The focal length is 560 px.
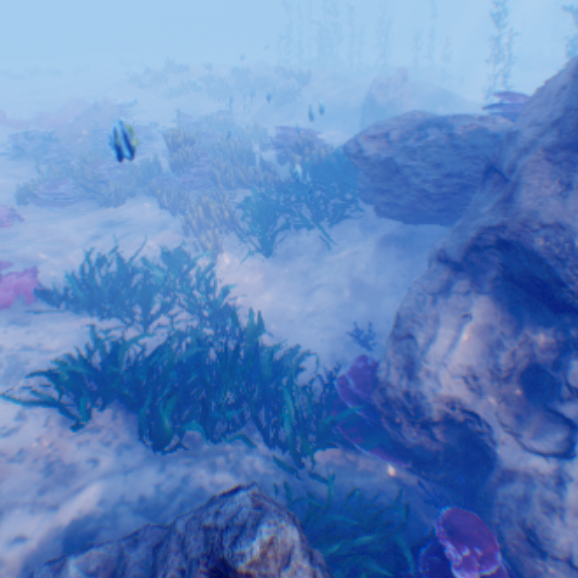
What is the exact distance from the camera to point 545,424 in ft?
24.0

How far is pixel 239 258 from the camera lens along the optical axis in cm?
1306

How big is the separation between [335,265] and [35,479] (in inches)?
289

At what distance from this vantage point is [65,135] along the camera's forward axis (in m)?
20.3

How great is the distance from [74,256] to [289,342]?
19.9ft

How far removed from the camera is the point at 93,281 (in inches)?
441

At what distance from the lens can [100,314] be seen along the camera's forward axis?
10964 millimetres

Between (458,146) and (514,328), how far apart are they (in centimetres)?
373

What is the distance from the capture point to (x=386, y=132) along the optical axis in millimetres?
10917

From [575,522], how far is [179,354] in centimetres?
537

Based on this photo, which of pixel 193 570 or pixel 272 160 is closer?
pixel 193 570

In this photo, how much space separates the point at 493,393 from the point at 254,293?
5710mm

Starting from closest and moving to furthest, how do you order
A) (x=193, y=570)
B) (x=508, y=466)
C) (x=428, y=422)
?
(x=193, y=570) < (x=508, y=466) < (x=428, y=422)

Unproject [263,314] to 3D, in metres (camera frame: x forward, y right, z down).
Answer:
(11.63, -0.56, 0.43)

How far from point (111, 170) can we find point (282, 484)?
13398mm

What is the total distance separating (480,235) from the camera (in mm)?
7441

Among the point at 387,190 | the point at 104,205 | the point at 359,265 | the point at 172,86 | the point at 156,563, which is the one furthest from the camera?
the point at 172,86

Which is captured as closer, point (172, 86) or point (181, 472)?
point (181, 472)

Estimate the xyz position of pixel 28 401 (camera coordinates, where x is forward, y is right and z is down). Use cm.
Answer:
(786, -365, 153)

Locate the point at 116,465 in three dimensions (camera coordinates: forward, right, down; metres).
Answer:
(7.30, -2.19, 2.13)

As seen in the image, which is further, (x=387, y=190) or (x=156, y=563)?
(x=387, y=190)

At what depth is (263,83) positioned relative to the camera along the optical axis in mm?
29522

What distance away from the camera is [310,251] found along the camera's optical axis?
1277 cm
